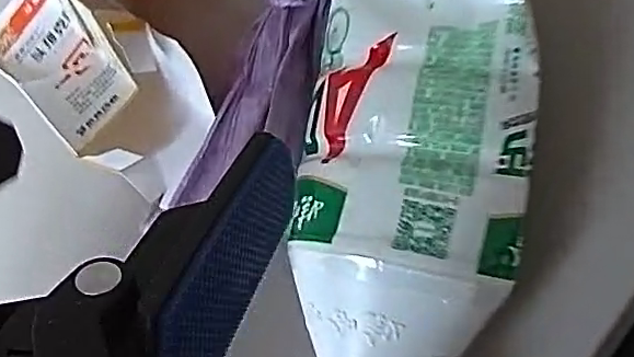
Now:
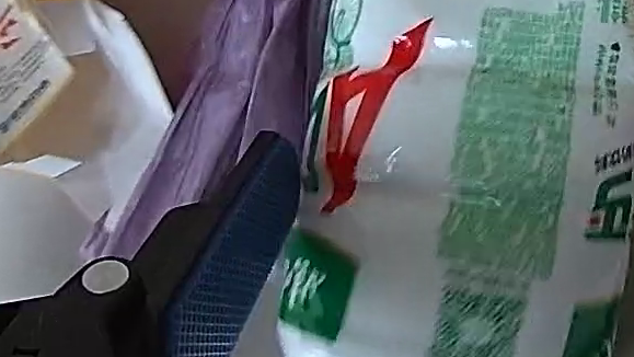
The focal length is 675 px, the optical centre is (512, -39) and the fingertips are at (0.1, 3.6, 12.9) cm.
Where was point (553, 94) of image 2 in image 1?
[475, 80]
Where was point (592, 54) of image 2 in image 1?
[502, 54]
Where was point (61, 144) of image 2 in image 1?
[128, 141]
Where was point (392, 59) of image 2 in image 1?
[370, 60]
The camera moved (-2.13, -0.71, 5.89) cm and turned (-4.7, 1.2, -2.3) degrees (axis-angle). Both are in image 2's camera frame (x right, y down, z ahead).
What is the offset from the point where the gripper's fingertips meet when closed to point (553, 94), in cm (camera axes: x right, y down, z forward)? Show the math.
In image 1: (475, 80)
Lens distortion: small
With the camera's turn undone = (475, 80) rotated by (4.7, -1.2, 2.3) degrees = (458, 22)
Shift in x = 458 - 553 = -95 px
Pixels from centre = 458 - 512 = -54 px
Depth = (focal length * move right - pixels from centre * move ahead) / shift = (675 * (-2.13) - (-54) * 5.89) / (-95) = (-1437.75 - (-318.06)) / (-95) = -1119.69 / (-95) = 11.8 cm
Right of the camera = (x - centre x) * depth / focal length = (553 - 512) * 11.8 / 675 = 0.7 cm
Down from the camera = (y - centre y) * depth / focal length = (94 - (-39)) * 11.8 / 675 = 2.3 cm
From the fingertips = (right, down, depth) - fingertips = (0.7, 2.3, 11.8) - (0.1, 3.6, 12.9) = (0.6, -1.3, -1.1) cm
Between the fingers? maybe
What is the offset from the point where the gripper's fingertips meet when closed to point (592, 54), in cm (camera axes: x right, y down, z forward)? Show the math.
In image 1: (502, 54)
Lens distortion: small
With the camera's turn undone = (502, 54) rotated by (4.7, -1.2, 2.3) degrees = (485, -3)
Shift in x = 485 - 592 = -107 px
Pixels from centre = 485 - 512 = -27 px
Depth = (focal length * move right - pixels from centre * move ahead) / shift = (675 * (-2.13) - (-27) * 5.89) / (-107) = (-1437.75 - (-159.03)) / (-107) = -1278.72 / (-107) = 12.0 cm
Right of the camera = (x - centre x) * depth / focal length = (592 - 512) * 12.0 / 675 = 1.4 cm
Down from the camera = (y - centre y) * depth / focal length = (54 - (-39)) * 12.0 / 675 = 1.7 cm
From the fingertips = (right, down, depth) - fingertips = (1.4, 1.7, 12.0) - (0.1, 3.6, 12.9) = (1.3, -1.9, -0.9) cm
Between the fingers? no
